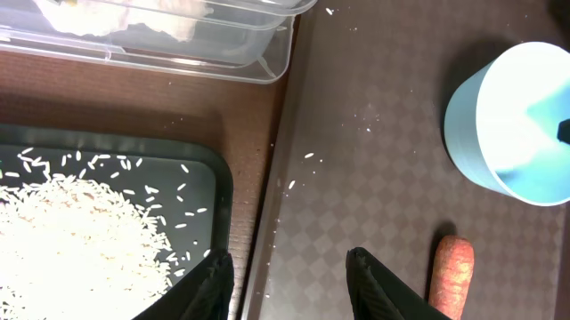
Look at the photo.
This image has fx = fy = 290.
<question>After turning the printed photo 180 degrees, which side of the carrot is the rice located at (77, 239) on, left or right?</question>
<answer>Right</answer>
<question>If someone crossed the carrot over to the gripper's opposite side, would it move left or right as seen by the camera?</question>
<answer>Left</answer>
